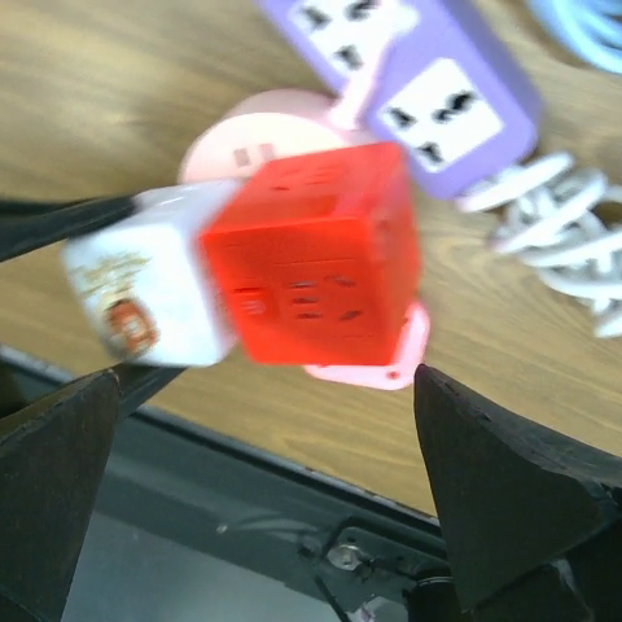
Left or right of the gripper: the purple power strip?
Right.
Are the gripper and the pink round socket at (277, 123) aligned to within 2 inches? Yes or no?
Yes.
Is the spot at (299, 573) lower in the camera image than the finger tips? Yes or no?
Yes.
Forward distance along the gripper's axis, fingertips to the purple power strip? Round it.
Approx. 4 inches.
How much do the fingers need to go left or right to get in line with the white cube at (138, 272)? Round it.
Left by 2 inches.
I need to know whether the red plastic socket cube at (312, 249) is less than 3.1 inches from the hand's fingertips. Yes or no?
Yes.
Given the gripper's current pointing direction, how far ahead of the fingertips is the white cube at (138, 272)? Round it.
Approx. 2 inches.
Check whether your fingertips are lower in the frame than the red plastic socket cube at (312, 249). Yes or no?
Yes.
